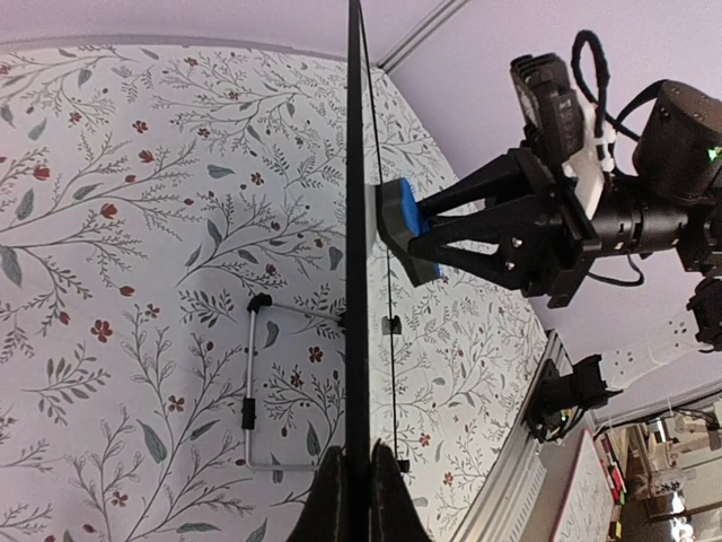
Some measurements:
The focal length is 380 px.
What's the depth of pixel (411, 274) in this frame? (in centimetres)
About 24 centimeters from the camera.
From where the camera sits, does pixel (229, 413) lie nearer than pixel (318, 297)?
yes
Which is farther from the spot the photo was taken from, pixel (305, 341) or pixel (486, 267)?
Pixel (305, 341), it's more distant.
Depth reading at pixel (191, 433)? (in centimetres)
I'd estimate 25 centimeters.
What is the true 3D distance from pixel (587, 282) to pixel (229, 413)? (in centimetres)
About 74 centimeters.
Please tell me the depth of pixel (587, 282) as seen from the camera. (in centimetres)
I'd estimate 72 centimeters.
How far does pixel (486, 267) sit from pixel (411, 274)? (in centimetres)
Close to 5 centimeters.
